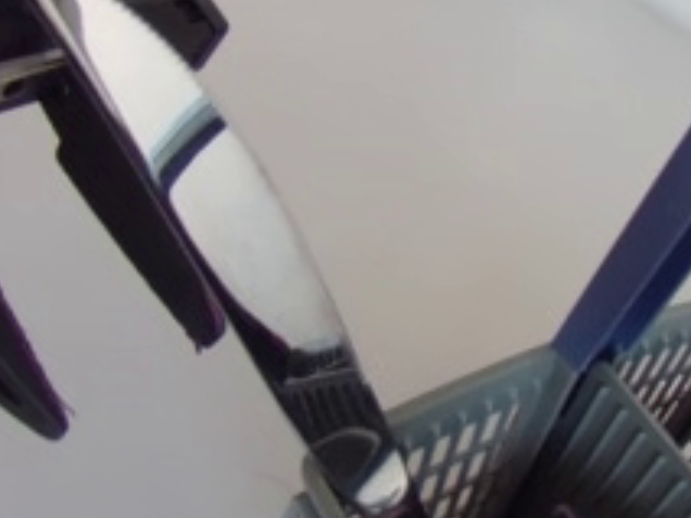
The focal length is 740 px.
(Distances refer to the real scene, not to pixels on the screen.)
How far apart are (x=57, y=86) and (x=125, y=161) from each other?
0.036 meters

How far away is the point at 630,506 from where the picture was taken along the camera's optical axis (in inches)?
6.22

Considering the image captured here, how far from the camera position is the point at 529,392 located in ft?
0.521

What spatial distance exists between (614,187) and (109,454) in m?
0.333

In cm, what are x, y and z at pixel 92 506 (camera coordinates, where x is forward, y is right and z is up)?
(24.3, -9.2, -8.4)

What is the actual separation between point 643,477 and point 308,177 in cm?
27.8

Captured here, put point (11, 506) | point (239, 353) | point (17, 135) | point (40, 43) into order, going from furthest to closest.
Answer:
point (17, 135), point (239, 353), point (11, 506), point (40, 43)

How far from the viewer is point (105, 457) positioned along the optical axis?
25.9cm

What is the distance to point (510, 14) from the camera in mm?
631

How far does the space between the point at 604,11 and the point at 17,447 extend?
66.0cm

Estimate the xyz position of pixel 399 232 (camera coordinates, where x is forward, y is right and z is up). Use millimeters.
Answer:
(375, 27, 13)

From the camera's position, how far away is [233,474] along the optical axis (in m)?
0.261

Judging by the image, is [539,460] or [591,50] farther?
[591,50]

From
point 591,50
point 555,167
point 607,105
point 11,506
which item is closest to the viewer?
point 11,506

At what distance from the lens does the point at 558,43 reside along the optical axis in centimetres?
59.8

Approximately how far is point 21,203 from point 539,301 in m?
0.267

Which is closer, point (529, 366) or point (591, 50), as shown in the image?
point (529, 366)

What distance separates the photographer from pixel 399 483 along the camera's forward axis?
0.452 feet

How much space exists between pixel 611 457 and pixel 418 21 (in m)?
0.485

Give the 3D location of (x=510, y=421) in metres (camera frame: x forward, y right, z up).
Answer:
(0.162, 0.037, -0.037)

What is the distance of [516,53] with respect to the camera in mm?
566

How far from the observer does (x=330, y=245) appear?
361 millimetres
